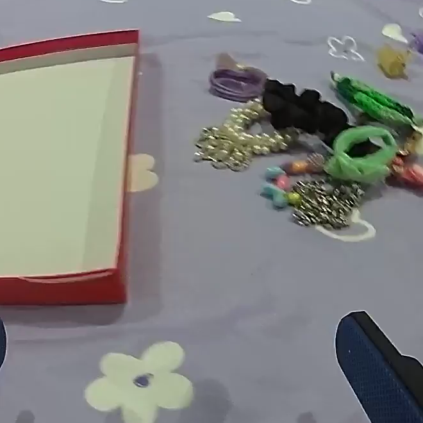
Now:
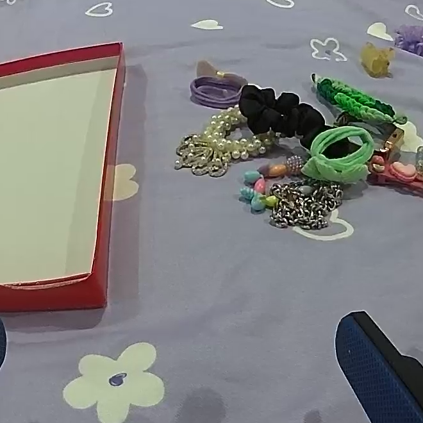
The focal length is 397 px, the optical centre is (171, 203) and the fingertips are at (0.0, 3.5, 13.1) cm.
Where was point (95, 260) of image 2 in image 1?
[119, 254]
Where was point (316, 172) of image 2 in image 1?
[339, 171]
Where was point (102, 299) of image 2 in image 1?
[122, 295]
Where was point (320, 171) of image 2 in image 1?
[343, 170]
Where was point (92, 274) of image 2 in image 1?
[116, 269]
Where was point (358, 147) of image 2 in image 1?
[379, 147]
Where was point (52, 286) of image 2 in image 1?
[71, 280]
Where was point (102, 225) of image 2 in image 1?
[124, 217]
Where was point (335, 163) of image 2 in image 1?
[358, 163]
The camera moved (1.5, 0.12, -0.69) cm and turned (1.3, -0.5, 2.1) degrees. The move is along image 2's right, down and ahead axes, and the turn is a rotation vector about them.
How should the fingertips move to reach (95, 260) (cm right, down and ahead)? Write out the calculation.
In image 1: (119, 254)
Lens distortion: small
With the camera's turn undone = (119, 254) rotated by (-1.3, 0.5, -2.1) degrees = (124, 265)
Disparity in x = 124 - 95 = 29 px
Pixels from centre = 124 - 171 = -47 px
Depth = (focal length * move right - pixels from centre * move ahead) / disparity = (397 * 1.5 - (-47) * (-0.69)) / 29 = (595.5 - 32.43) / 29 = 563.07 / 29 = 19.4 cm
Right of the camera = (x - centre x) * depth / focal length = (95 - 171) * 19.4 / 397 = -3.7 cm
Down from the camera = (y - centre y) * depth / focal length = (260 - 203) * 19.4 / 397 = 2.8 cm
From the fingertips = (right, down, depth) - fingertips = (-3.7, 2.8, 19.4) - (0.0, 3.5, 13.1) = (-3.7, -0.7, 6.3) cm
Is that point where the fingertips would close? no
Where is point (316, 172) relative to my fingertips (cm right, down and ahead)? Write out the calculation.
In image 1: (339, 171)
Lens distortion: too large to triangulate
Depth ≈ 24.7 cm
Right of the camera ≈ 9.5 cm
Down from the camera ≈ -2.0 cm
From the fingertips = (right, down, depth) - fingertips = (9.5, -2.0, 24.7) - (0.0, 3.5, 13.1) = (9.5, -5.5, 11.6) cm
Is that point where the fingertips would close? no
